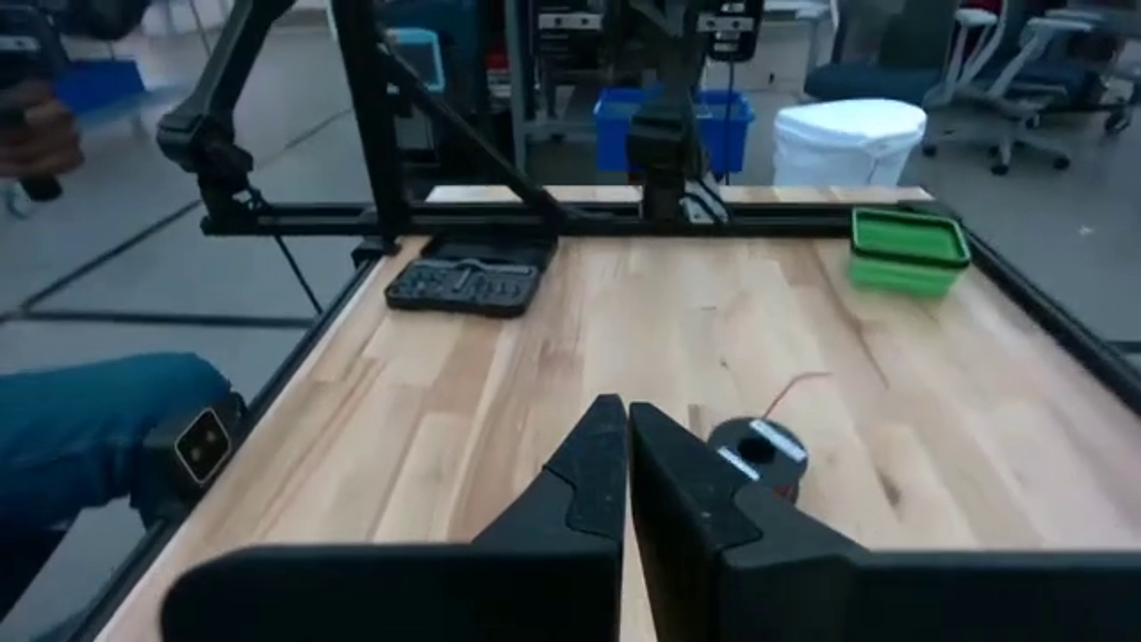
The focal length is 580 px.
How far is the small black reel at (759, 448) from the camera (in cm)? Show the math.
Real span ~ 6.3 cm
Edges: (722, 423), (800, 475)
Span in pixels = sqrt((800 - 722)**2 + (475 - 423)**2) = 94 px
Distance = focal length * real span / span in pixels = 580 * 6.3 / 94 = 38.9 cm
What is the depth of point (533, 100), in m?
2.704
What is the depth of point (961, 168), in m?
3.044
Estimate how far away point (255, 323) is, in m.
1.995
